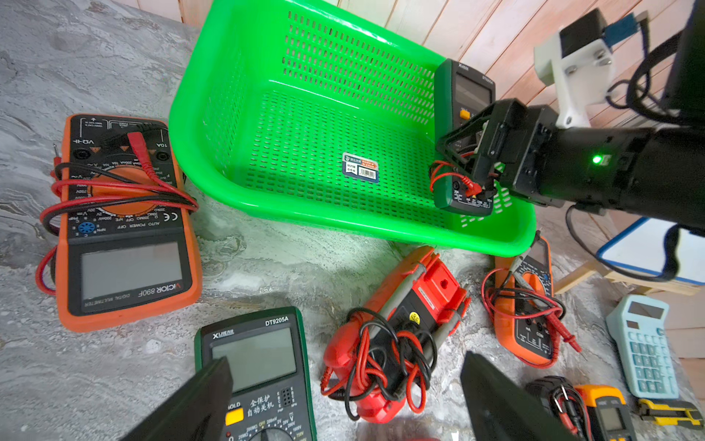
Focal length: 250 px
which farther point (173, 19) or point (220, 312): point (173, 19)
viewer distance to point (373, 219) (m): 0.202
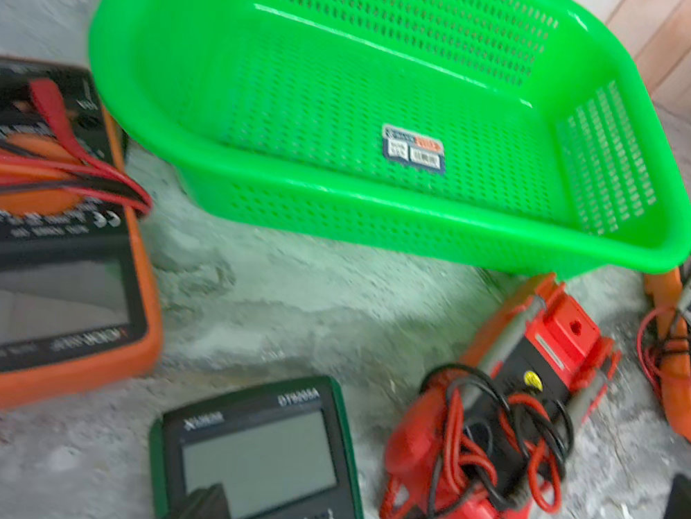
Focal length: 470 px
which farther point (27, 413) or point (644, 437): point (644, 437)
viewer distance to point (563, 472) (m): 0.200
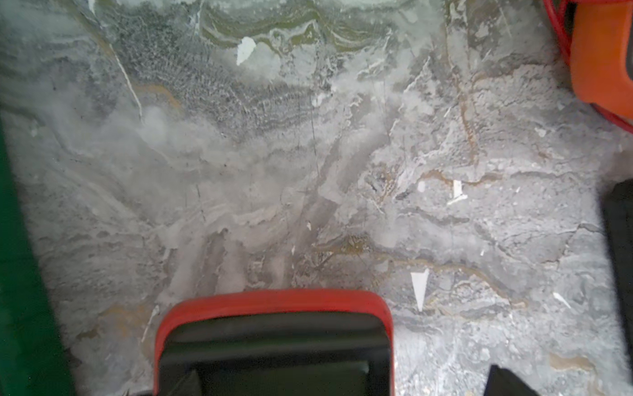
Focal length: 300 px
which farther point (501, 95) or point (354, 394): point (501, 95)
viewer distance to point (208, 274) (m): 0.133
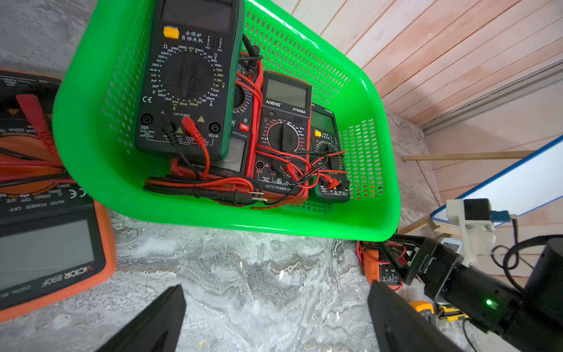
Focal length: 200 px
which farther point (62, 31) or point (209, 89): point (62, 31)
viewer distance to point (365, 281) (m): 0.352
